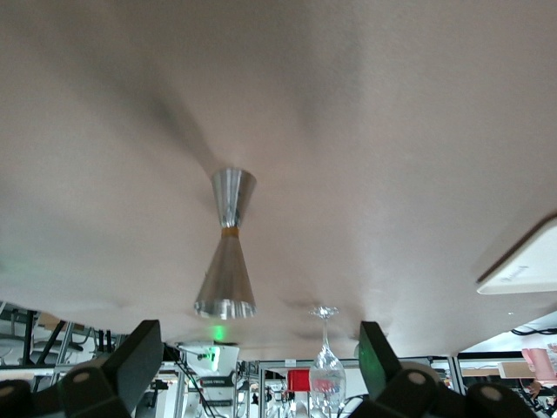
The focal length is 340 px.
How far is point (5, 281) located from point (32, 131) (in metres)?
0.455

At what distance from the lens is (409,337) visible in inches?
45.73

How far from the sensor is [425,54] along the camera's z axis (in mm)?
193

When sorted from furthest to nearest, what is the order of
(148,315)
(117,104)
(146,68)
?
(148,315) > (117,104) > (146,68)

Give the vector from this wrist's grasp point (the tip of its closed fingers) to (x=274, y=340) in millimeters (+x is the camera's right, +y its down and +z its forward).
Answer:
(-13, 389, 1031)

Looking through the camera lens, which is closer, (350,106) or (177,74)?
(177,74)

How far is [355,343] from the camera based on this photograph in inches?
50.54

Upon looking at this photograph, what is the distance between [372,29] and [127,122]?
17.3 centimetres

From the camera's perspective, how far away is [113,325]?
2.986 ft

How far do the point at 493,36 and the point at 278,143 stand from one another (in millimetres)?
148

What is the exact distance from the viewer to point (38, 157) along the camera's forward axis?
0.272 meters

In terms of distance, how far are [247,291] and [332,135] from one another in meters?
0.132

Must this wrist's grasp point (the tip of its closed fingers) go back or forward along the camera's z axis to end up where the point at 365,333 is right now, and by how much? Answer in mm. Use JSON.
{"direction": "back", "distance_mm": 25}

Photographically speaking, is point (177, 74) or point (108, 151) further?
point (108, 151)

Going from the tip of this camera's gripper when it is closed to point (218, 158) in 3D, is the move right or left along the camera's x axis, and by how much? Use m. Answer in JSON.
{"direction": "left", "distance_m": 0.041}

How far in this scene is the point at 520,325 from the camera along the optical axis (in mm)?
991

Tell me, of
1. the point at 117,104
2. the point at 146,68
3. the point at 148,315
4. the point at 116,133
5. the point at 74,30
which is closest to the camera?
the point at 74,30

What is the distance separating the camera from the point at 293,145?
0.263 m

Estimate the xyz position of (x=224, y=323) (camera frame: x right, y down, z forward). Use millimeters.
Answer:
(-153, 297, 903)

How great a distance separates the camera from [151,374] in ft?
0.458

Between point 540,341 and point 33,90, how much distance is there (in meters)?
1.720

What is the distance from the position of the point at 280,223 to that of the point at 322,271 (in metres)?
0.178

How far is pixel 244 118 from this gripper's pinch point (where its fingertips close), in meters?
0.149

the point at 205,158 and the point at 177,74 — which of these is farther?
the point at 205,158

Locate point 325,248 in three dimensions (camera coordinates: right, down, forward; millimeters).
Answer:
(58, 47, 446)

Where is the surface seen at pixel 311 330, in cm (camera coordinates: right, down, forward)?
(9.0, 35.4, 101.4)

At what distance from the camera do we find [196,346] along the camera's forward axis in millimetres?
1262
